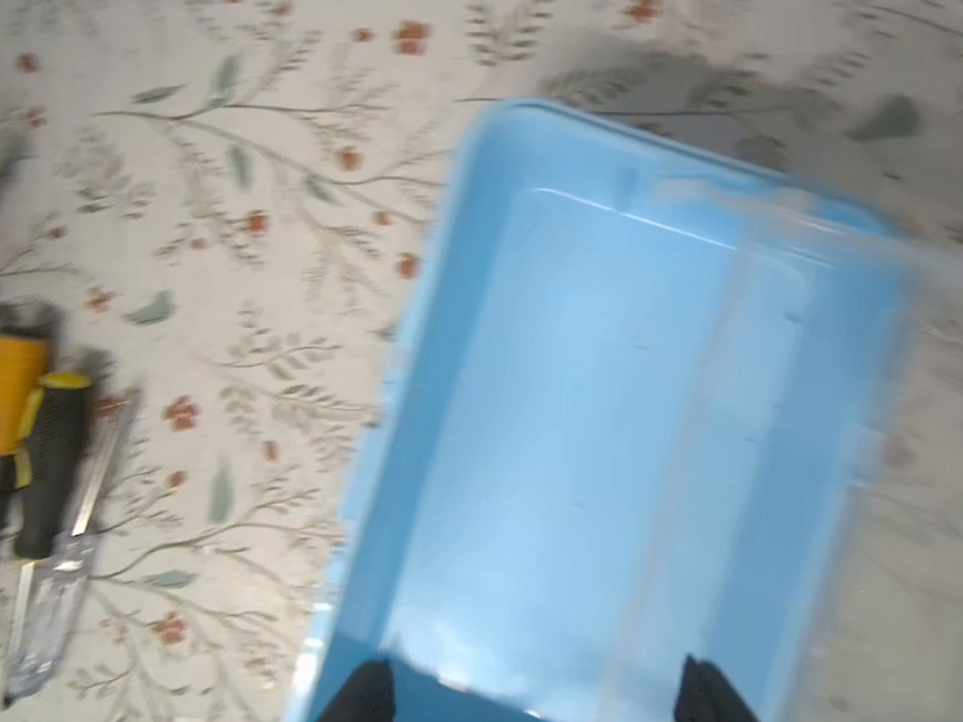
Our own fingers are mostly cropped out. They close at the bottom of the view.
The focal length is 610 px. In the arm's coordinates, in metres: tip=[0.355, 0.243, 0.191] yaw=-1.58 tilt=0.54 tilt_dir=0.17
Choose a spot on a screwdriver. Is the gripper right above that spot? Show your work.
Screwdriver: pixel (52, 454)
Going straight down, the gripper lands at: (575, 495)
Gap right in the image ~ -0.240 m
Gap up in the image ~ 0.018 m
Image right, in the arm's axes = (cos(yaw), sin(yaw)) = (cos(-1.58), sin(-1.58)) = (-0.009, -1.000)
Image up, in the arm's axes = (-sin(yaw), cos(yaw)) = (1.000, -0.009)
Move = gap right * image right + gap up * image up = -0.240 * (-0.009, -1.000) + 0.018 * (1.000, -0.009) = (0.020, 0.240) m
Target = tip + move = (0.355, 0.243) + (0.020, 0.240) = (0.375, 0.483) m
Length of the move = sqrt(0.020**2 + 0.240**2) = 0.241 m
Lined up (within 0.02 m)? 0.241 >= 0.02, so no
